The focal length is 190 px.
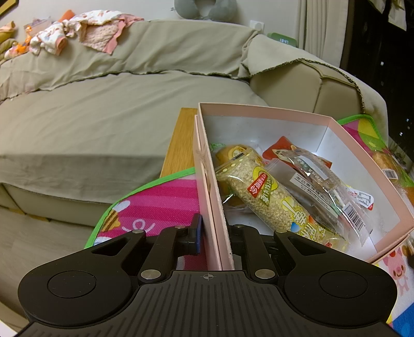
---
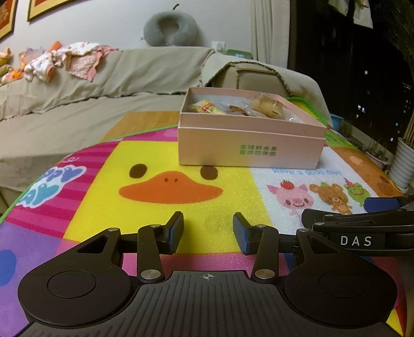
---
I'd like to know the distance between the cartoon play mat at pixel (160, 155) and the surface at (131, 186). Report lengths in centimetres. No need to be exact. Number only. 7
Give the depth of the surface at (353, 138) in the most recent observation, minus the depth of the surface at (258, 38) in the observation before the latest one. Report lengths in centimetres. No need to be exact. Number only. 116
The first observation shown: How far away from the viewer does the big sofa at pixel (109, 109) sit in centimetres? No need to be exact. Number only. 48
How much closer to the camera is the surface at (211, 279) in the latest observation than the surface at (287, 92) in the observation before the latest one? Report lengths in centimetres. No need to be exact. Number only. 42
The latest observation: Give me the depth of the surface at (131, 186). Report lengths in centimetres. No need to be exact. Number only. 20
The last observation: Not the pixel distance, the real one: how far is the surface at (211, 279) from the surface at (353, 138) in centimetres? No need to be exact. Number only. 253
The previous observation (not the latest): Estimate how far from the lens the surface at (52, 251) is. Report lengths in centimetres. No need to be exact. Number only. 53
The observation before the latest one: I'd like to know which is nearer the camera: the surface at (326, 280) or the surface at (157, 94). surface at (326, 280)
